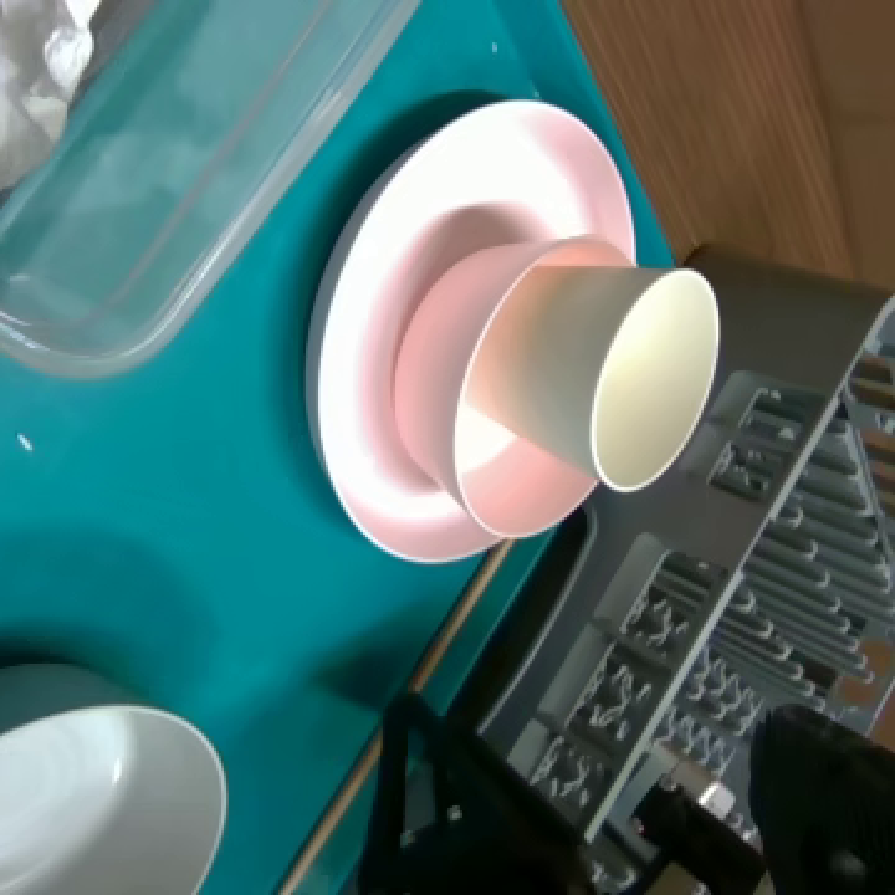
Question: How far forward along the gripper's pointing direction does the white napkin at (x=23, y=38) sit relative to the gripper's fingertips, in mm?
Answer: Around 116 mm

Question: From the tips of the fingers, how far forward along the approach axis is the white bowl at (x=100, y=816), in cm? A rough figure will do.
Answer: Around 13 cm

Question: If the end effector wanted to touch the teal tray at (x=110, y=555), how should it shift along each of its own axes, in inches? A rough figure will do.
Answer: Left 3 in; down 3 in; forward 6 in

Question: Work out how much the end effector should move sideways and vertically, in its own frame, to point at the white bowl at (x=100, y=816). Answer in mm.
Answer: Left 95 mm; down 172 mm

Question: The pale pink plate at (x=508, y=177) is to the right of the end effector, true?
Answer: Yes

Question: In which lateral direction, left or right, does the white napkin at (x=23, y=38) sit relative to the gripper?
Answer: Left

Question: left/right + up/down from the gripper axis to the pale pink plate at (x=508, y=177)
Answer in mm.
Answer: Right 53 mm; up 29 mm

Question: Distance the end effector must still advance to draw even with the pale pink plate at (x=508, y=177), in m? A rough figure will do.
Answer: Around 0.25 m

